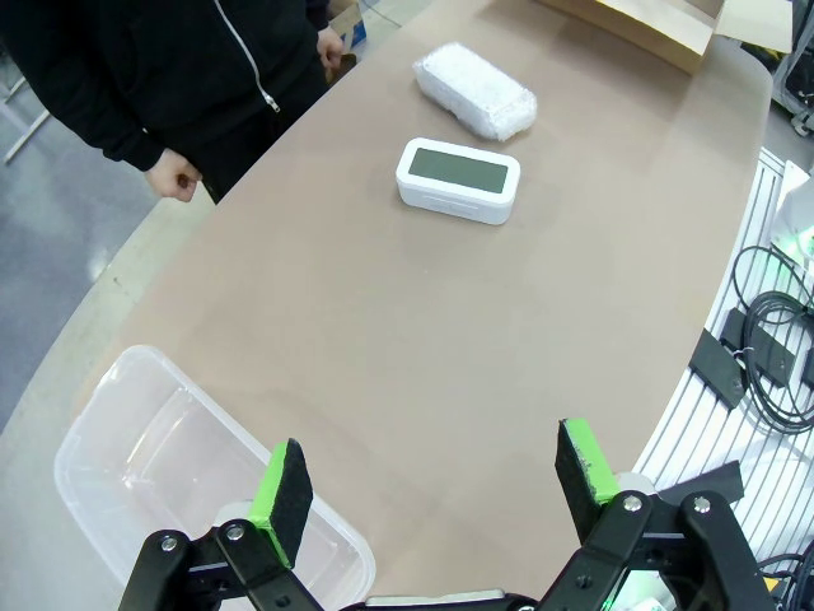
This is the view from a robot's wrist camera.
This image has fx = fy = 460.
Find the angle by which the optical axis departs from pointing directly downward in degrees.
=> 19
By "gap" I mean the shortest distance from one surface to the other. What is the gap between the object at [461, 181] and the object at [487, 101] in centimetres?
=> 3.7
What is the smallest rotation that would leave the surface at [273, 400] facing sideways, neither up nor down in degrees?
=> 90
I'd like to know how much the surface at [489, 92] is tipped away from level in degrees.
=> 1
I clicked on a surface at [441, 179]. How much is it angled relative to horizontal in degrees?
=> 0
